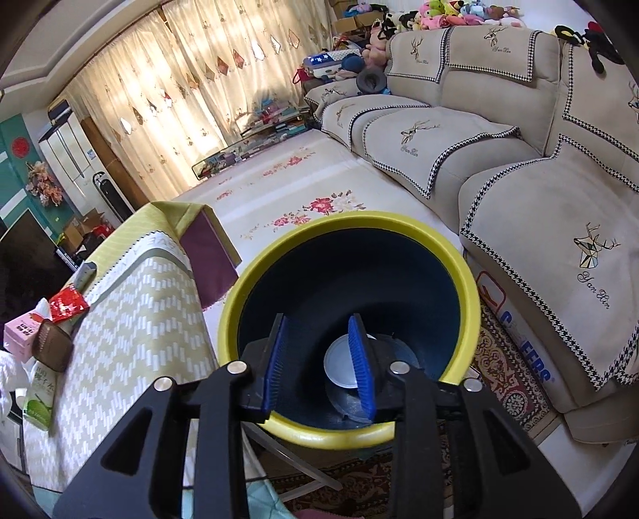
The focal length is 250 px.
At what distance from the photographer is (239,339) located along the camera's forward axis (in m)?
0.224

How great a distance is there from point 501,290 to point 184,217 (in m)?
0.867

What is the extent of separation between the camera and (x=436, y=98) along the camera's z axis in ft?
3.718

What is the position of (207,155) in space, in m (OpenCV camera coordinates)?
(-1.252, -1.200, 2.412)

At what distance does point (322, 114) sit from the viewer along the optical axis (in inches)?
66.23

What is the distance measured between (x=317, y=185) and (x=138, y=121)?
2.297 m

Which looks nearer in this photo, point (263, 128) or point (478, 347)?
point (478, 347)

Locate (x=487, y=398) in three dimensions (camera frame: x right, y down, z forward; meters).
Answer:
(0.053, 0.043, 0.054)

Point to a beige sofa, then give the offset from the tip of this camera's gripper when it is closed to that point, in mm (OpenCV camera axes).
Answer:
[499, 159], offset (618, -384, 486)

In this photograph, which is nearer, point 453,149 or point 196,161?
point 453,149

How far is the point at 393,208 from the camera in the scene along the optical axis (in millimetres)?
993

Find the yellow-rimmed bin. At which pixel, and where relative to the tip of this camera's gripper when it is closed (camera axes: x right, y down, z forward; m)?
(319,286), offset (0.001, -0.005, 0.179)

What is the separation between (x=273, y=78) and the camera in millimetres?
2064

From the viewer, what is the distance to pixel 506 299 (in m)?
0.581

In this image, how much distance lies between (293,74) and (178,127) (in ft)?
4.523

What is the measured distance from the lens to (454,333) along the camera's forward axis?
6.96 inches

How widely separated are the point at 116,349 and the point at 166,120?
2.813 metres

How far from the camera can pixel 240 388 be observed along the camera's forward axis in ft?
0.223

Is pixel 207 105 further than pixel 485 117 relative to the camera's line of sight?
Yes
